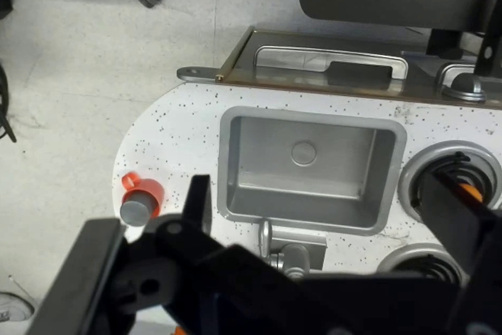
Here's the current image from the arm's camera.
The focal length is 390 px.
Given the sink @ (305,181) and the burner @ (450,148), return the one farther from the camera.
The sink.
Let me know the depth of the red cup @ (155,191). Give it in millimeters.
About 567 mm.
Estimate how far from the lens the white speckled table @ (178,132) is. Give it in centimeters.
About 55.2 cm.
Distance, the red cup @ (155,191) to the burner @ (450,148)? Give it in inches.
About 16.1 in.
